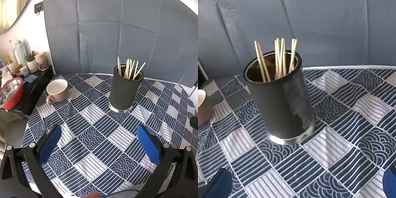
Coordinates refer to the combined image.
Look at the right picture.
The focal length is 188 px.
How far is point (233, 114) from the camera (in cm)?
49.4
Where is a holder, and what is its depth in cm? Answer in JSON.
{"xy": [281, 103], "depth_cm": 32.0}
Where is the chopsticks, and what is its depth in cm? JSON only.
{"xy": [278, 60], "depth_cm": 34.7}
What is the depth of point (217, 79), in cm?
64.0
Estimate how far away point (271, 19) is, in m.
0.454
